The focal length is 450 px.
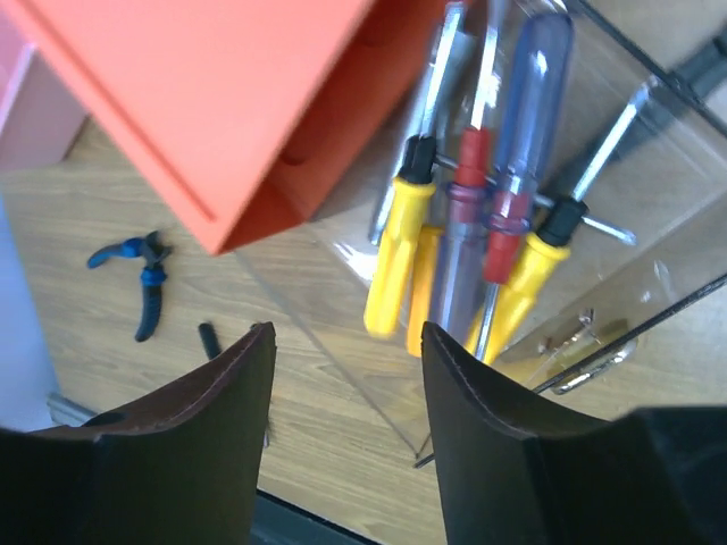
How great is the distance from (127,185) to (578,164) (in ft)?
1.390

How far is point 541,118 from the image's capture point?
169 millimetres

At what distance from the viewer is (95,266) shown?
520 mm

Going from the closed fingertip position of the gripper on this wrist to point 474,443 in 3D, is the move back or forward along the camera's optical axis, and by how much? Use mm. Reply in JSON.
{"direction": "back", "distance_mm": 71}

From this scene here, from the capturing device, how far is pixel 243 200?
18.4 centimetres

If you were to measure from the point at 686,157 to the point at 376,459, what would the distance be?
326mm

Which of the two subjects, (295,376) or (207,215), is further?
(295,376)

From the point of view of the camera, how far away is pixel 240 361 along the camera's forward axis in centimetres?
10.9

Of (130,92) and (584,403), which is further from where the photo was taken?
(584,403)

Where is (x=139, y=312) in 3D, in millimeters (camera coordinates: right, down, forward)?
(-267, 45, 520)

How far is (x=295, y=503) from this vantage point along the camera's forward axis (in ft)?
1.582

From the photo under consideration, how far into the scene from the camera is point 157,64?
0.617ft

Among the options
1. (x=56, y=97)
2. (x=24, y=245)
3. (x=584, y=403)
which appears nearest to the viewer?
(x=584, y=403)

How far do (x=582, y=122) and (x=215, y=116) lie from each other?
19.2 cm

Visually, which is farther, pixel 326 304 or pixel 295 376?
pixel 295 376

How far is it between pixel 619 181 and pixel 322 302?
0.766ft

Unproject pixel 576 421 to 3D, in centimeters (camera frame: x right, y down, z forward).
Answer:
(3.3, 2.3, 7.0)

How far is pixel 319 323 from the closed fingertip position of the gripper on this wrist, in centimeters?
24.0

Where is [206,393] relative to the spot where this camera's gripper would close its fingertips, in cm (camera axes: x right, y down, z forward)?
(-2.6, 0.4, -6.0)

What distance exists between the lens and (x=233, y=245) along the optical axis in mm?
210

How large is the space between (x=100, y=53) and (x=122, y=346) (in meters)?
0.452

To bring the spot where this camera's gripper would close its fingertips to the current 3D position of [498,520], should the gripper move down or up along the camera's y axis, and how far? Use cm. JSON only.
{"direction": "down", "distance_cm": 1.8}

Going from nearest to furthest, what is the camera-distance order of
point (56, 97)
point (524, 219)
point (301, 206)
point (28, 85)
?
point (524, 219) → point (301, 206) → point (28, 85) → point (56, 97)

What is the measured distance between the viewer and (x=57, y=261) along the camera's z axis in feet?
1.910

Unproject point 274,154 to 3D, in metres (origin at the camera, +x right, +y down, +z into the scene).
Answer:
(-0.035, -0.046, 0.170)

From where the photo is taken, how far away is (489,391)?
87mm

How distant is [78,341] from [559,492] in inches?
28.14
